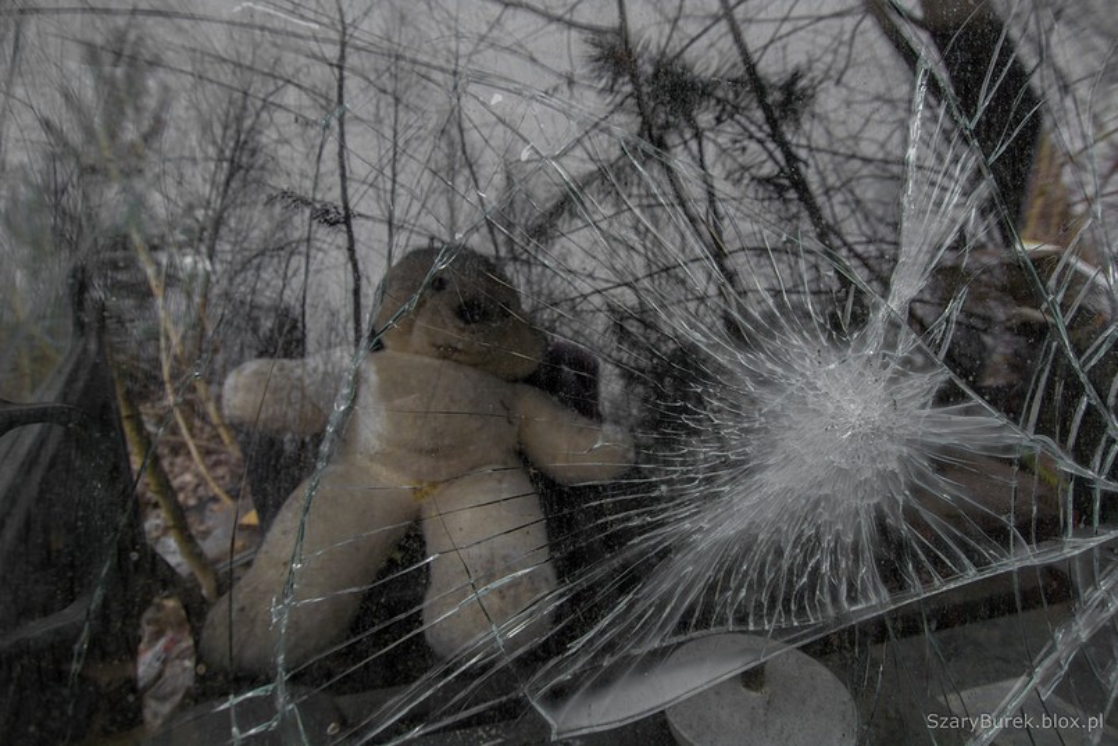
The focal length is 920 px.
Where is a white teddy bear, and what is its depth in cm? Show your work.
Pixel: (414, 474)
Edge pixels: (260, 674), (518, 299)
Apparent size = sqrt((518 - 260)^2 + (674 - 299)^2) = 455 px
Actual size: about 32.0 cm
Depth = focal length * actual size / apparent size = 920 * 32.0 / 455 = 64.7 cm
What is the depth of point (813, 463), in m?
0.700
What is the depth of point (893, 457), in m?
0.711
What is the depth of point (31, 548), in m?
0.597
